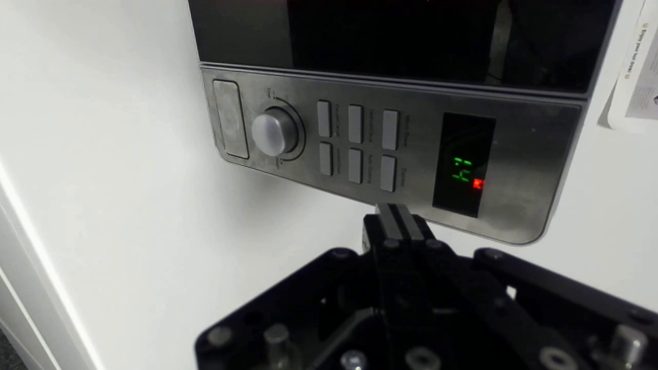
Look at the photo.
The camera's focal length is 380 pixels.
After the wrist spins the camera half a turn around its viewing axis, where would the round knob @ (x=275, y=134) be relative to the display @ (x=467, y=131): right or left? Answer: right
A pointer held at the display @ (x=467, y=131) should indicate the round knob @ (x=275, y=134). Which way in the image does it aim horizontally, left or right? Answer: left
